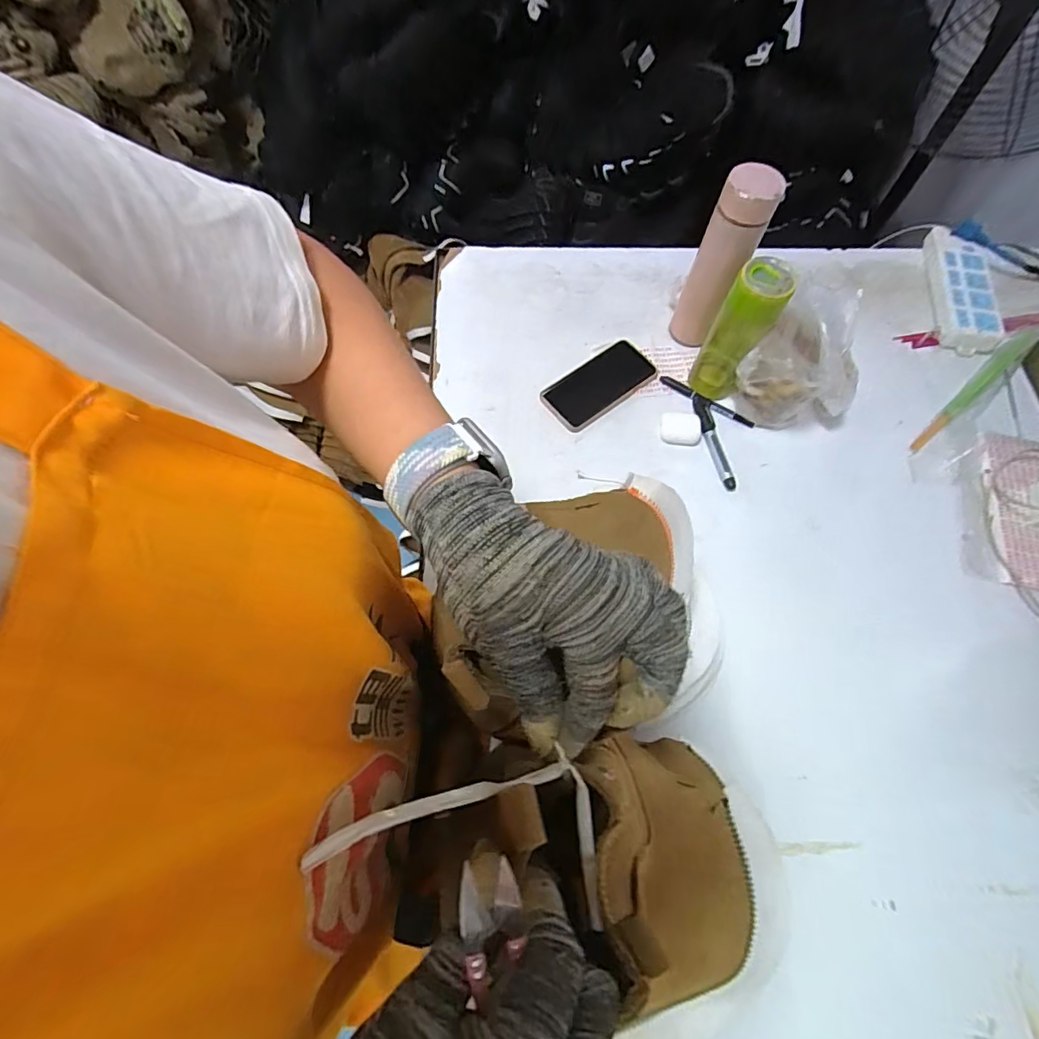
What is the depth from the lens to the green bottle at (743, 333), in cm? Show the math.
Edges: (780, 260), (699, 394)
Physical span across the view: about 19.9 cm
Span in pixels = sqrt((780 - 699)^2 + (394 - 260)^2) = 157 px
Focal length: about 520 px
Distance from the camera = focal length * physical span / span in pixels = 520 * 19.9 / 157 = 65.9 cm
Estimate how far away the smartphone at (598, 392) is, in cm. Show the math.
Edges: (554, 415), (642, 353)
Physical span across the view: about 15.2 cm
Span in pixels = sqrt((642 - 554)^2 + (415 - 353)^2) = 108 px
Distance from the camera = focal length * physical span / span in pixels = 520 * 15.2 / 108 = 73.2 cm
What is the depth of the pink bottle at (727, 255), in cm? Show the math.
Edges: (767, 164), (677, 343)
Physical span across the view: about 26.1 cm
Span in pixels = sqrt((767 - 677)^2 + (343 - 164)^2) = 200 px
Distance from the camera = focal length * physical span / span in pixels = 520 * 26.1 / 200 = 67.9 cm
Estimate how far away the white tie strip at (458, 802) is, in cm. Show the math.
Edges: (301, 858), (602, 918)
Physical span across the view: about 13.0 cm
Span in pixels = sqrt((602 - 301)^2 + (918 - 858)^2) = 307 px
Distance from the camera = focal length * physical span / span in pixels = 520 * 13.0 / 307 = 22.0 cm
